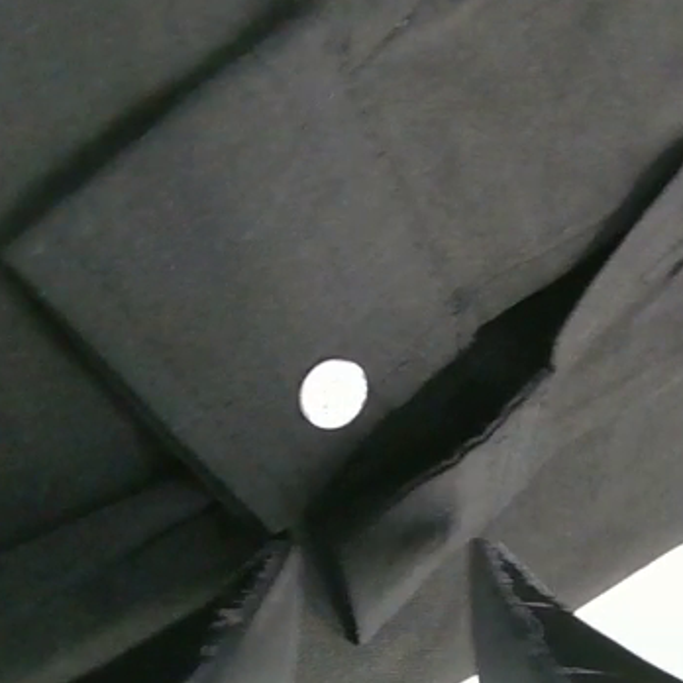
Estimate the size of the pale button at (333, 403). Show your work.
Real span ≈ 1.2 cm
Edge pixels: (333, 360), (333, 428)
Span in the image = 428 − 360 = 68 px
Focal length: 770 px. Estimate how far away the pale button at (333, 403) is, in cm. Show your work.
Distance from the camera = focal length × real span / span in the image = 770 × 1.2 / 68 = 13.6 cm
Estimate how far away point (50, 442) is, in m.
0.104
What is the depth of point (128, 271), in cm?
9.8
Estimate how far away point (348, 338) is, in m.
0.125
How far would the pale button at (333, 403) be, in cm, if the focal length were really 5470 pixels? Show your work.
Distance from the camera = focal length × real span / span in the image = 5470 × 1.2 / 68 = 96.5 cm
